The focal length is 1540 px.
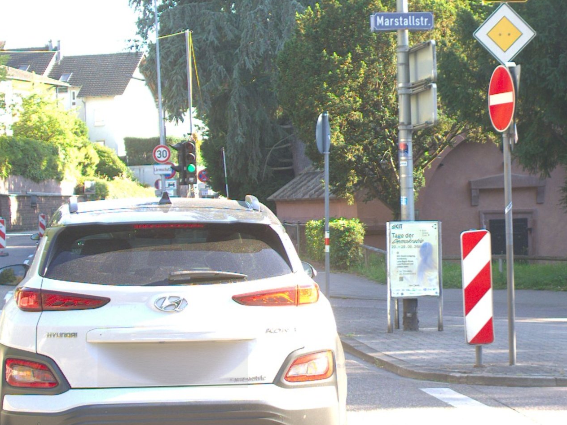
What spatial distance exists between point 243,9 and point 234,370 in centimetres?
4809

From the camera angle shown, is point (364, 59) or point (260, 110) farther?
point (260, 110)

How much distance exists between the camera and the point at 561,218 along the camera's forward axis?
41551mm

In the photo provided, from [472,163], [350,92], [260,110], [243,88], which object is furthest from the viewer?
[243,88]

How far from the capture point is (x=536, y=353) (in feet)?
50.4

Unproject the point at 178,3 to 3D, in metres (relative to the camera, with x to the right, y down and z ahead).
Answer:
(-4.28, -8.48, 62.99)

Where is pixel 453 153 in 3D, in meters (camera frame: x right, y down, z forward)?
(4.11, -1.42, 37.23)

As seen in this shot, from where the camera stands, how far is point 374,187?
122 feet

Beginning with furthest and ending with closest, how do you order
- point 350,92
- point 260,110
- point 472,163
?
point 260,110 → point 472,163 → point 350,92

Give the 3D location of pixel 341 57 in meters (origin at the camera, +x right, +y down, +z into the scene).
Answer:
(1.31, -3.45, 34.54)

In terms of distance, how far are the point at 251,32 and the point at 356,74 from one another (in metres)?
18.5

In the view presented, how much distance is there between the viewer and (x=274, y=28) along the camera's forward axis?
49.8 meters

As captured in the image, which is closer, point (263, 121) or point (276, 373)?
point (276, 373)

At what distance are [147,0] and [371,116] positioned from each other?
85.5 ft

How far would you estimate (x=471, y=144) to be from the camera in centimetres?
4062

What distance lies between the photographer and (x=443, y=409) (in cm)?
1153

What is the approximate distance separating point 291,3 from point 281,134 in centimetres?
577

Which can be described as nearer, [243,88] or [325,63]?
[325,63]

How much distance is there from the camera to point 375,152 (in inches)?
1374

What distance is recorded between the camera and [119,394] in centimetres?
694

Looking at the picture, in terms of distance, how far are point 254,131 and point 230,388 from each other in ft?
147

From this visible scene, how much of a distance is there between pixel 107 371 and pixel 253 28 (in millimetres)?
47267

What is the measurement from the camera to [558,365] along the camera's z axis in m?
14.2
